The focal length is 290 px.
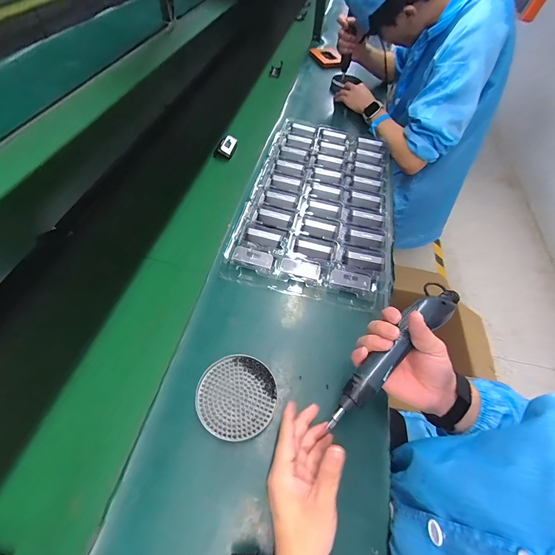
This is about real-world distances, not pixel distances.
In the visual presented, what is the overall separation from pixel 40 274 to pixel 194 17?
1605 mm

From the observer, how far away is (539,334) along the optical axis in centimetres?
132.3

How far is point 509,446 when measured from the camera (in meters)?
0.269

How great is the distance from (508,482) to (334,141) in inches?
29.55

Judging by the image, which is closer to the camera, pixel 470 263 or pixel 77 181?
pixel 77 181

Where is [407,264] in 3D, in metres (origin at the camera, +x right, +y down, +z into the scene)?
(0.742, -0.072, 1.670)

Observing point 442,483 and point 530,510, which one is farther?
point 442,483

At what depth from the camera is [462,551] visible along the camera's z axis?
0.814ft

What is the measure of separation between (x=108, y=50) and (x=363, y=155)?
131.6 cm

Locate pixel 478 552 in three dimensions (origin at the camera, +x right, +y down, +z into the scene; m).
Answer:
(0.161, 0.220, 0.234)

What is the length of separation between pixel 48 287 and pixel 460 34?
1.019 metres

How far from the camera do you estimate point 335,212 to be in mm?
616

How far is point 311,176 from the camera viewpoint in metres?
0.685

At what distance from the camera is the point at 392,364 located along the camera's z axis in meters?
0.348

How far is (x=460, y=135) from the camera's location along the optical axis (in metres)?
0.718

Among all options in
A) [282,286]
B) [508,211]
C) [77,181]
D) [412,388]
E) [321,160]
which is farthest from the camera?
[508,211]

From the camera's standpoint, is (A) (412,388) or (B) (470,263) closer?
(A) (412,388)

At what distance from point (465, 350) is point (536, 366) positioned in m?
0.503

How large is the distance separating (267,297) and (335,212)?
0.773 feet

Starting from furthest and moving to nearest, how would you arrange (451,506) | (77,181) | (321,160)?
(77,181) → (321,160) → (451,506)

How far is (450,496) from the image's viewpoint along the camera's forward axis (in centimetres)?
27.7

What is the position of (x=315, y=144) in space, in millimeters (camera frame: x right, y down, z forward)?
(101, -351, 772)

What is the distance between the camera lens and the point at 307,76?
1.087m
